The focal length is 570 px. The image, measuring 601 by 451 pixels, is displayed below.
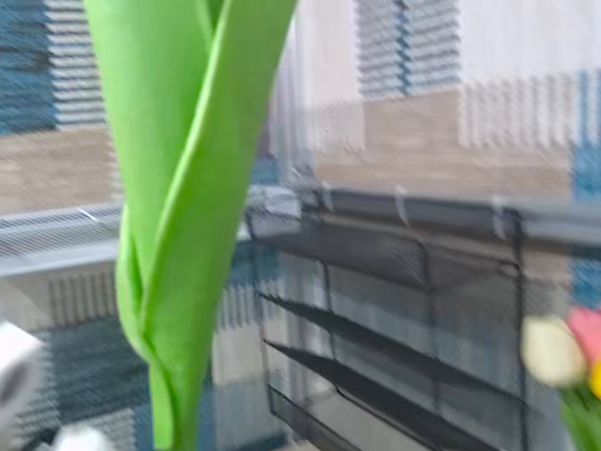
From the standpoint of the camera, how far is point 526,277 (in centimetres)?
67.5

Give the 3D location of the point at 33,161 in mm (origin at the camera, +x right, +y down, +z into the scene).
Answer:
(-358, -80, 718)

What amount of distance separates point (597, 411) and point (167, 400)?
16.53 inches

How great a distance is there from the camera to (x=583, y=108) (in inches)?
23.54

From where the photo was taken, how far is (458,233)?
0.687 m

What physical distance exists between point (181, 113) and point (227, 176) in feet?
0.038

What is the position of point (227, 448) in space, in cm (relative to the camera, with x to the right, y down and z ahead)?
(-12.7, 34.7, 94.3)

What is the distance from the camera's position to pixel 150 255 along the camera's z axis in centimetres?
8.8

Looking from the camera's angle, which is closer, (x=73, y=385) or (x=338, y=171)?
(x=73, y=385)

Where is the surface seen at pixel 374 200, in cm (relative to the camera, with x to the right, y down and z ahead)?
(8.4, -2.9, 77.8)

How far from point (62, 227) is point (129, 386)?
0.262 m

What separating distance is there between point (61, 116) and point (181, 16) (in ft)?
2.387

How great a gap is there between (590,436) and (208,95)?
44.7cm

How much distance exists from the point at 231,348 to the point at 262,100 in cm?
86.6

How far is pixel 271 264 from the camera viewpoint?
0.956 meters

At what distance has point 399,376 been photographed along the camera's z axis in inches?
32.49

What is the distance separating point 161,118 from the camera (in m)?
0.086

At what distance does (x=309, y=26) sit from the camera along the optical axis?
0.887 meters

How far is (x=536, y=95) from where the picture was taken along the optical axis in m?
0.629
